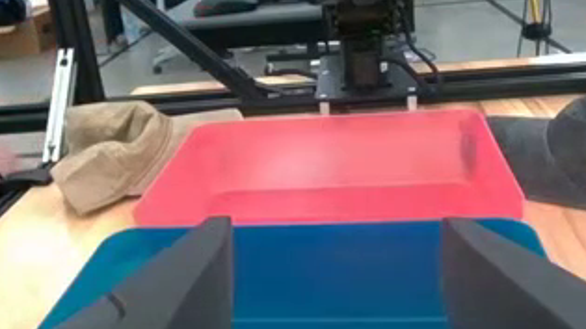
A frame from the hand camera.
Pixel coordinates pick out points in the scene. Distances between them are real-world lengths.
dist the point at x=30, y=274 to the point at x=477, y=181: 14.7 inches
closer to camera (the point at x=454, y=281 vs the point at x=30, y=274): the point at x=454, y=281
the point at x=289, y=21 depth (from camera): 41.1 inches
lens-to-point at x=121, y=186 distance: 22.6 inches
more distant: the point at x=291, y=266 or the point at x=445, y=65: the point at x=445, y=65
